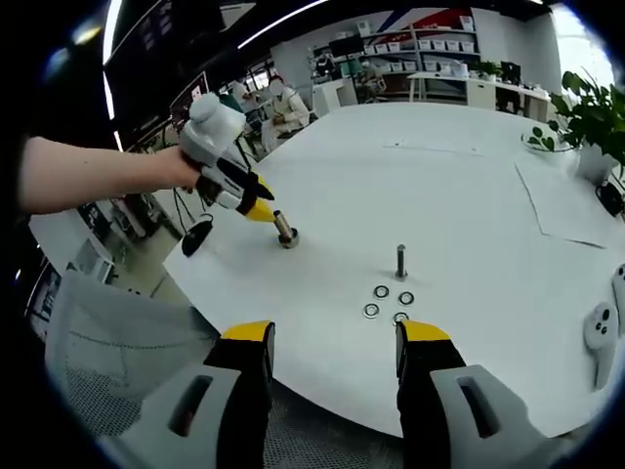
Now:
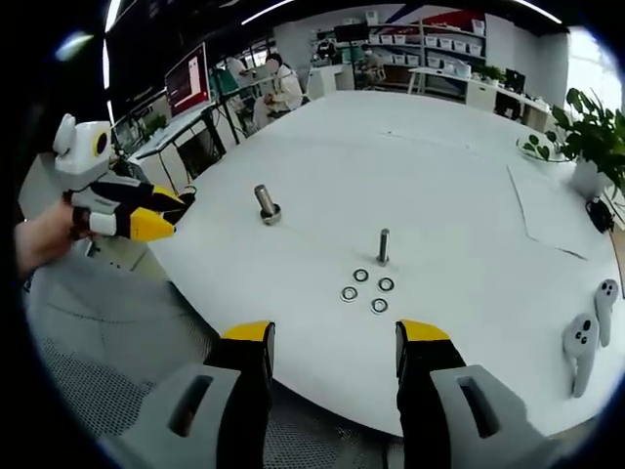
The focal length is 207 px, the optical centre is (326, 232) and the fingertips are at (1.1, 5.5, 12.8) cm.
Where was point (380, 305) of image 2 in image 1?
[401, 318]
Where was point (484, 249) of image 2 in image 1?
[499, 252]
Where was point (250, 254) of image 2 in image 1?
[271, 279]
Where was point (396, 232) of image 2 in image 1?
[413, 245]
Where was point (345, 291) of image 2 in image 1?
[367, 308]
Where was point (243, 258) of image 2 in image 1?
[265, 283]
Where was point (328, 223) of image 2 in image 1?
[346, 243]
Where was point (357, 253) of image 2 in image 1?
[376, 270]
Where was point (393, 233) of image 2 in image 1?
[409, 246]
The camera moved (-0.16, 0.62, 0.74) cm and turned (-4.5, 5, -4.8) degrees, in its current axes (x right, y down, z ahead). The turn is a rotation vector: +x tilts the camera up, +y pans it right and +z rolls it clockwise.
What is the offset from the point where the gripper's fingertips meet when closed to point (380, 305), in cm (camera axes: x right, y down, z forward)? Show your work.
In image 1: (401, 318)
Lens distortion: too large to triangulate
Depth by eye ≈ 22.3 cm
Right of the camera ≈ 6.2 cm
Down from the camera ≈ 8.3 cm
Offset = (right, down, depth) − fingertips = (6.2, 8.3, 22.3) − (1.1, 5.5, 12.8) = (5.1, 2.8, 9.5) cm
Between the fingers? no
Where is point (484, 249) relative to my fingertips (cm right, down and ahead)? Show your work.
In image 1: (499, 252)
Lens distortion: too large to triangulate
Depth by eye ≈ 23.6 cm
Right of the camera ≈ 23.1 cm
Down from the camera ≈ 2.5 cm
Offset = (right, down, depth) − fingertips = (23.1, 2.5, 23.6) − (1.1, 5.5, 12.8) = (22.0, -3.0, 10.8) cm
Between the fingers? no
